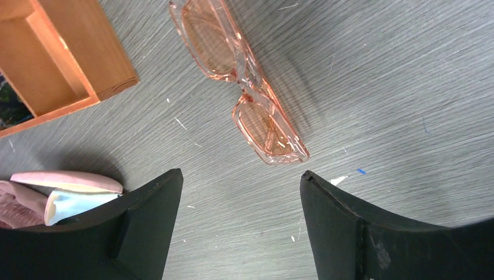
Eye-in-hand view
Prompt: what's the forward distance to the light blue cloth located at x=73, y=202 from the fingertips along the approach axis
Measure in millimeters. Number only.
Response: 79

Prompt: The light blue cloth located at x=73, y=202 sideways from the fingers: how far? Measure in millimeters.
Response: left: 236

